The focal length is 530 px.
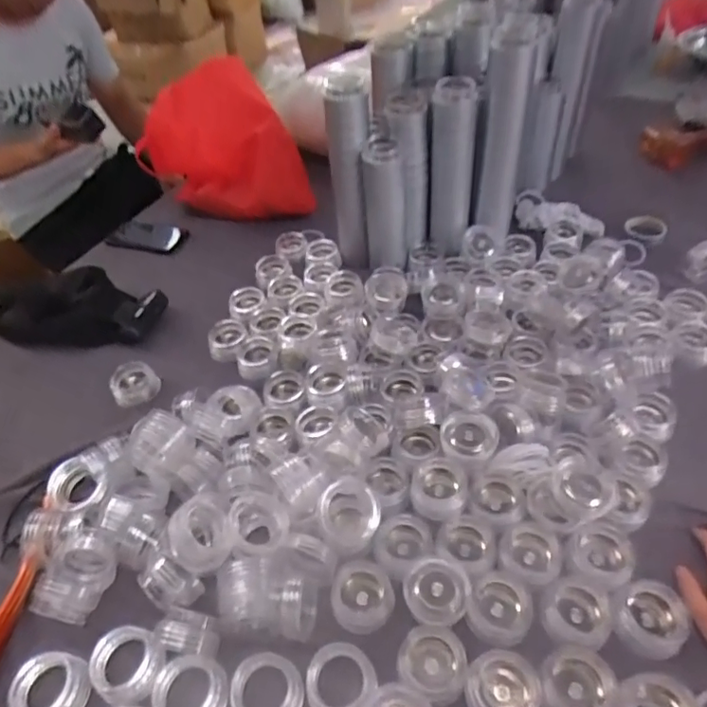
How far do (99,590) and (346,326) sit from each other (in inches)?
16.87

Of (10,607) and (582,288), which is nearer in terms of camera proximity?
(10,607)

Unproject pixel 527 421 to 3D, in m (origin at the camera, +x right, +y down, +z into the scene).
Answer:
(0.206, 0.080, 0.633)

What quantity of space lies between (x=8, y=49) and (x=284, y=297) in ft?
2.587

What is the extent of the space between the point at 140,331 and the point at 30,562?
359 millimetres

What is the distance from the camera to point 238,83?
0.978m

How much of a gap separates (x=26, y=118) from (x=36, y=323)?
21.97 inches

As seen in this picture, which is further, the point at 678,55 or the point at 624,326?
the point at 678,55

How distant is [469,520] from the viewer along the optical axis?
577mm

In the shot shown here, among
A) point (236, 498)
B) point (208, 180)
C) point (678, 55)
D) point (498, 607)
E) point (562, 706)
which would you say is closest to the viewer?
point (562, 706)

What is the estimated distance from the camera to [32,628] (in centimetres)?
54.8

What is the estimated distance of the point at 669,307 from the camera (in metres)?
0.770

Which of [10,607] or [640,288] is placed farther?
[640,288]

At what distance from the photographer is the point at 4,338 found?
87.7 cm

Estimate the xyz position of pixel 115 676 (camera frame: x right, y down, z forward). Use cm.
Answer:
(-23.2, 31.5, 52.1)

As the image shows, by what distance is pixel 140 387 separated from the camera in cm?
76.4

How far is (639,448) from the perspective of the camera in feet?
2.050

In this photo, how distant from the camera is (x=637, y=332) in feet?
2.397

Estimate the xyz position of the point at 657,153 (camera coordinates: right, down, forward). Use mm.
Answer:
(632, -417, 1113)

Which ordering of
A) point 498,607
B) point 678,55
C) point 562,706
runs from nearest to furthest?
point 562,706 → point 498,607 → point 678,55

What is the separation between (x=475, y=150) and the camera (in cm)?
102.1

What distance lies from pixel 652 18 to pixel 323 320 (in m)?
1.498

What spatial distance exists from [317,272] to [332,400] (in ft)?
0.974
